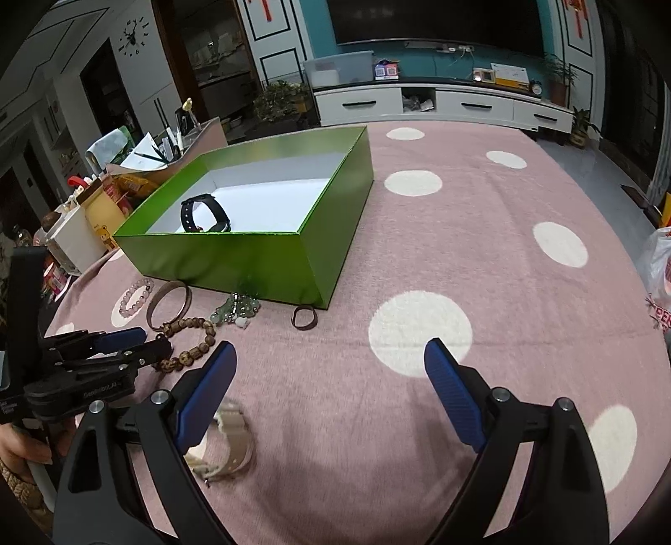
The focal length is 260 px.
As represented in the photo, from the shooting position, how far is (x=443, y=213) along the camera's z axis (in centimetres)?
24.6

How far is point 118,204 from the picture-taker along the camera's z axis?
396 mm

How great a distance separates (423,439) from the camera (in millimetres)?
118

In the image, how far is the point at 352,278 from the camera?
21.1 cm

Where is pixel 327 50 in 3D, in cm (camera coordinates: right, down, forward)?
(-3.7, -171.1, 143.8)

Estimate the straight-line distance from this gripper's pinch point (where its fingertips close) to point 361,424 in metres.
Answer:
0.056

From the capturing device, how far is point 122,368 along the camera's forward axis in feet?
0.380

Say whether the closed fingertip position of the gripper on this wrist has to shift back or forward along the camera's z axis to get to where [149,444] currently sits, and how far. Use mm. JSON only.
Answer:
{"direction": "back", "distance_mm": 84}

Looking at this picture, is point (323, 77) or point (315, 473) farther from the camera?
point (323, 77)

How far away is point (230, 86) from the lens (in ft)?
8.681

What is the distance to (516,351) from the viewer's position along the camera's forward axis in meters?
0.136

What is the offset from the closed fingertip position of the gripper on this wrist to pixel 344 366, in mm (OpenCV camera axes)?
(7, 25, 32)

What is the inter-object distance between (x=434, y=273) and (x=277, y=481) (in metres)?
0.188

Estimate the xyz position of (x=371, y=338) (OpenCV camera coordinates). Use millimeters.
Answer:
(27, 45, 171)

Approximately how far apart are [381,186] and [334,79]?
5.427 ft

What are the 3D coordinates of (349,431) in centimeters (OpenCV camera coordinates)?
(1.0, 9.4, 13.1)

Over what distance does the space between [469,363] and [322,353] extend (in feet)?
0.326

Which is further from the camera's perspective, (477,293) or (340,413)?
(477,293)

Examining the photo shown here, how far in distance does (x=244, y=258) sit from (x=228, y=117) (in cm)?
357.3

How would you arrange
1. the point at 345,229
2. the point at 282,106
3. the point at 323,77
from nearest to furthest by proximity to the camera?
1. the point at 345,229
2. the point at 323,77
3. the point at 282,106

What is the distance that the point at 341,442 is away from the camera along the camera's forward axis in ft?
0.416

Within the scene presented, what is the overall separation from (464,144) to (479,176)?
12.8 centimetres

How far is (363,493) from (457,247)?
0.204 m

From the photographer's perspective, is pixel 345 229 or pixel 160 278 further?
pixel 160 278

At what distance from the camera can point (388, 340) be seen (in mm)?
168

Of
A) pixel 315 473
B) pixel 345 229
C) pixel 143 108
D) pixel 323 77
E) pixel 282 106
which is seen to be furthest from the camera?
pixel 143 108

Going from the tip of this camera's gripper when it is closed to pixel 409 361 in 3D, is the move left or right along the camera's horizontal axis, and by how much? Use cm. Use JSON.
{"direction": "right", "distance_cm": 4.8}
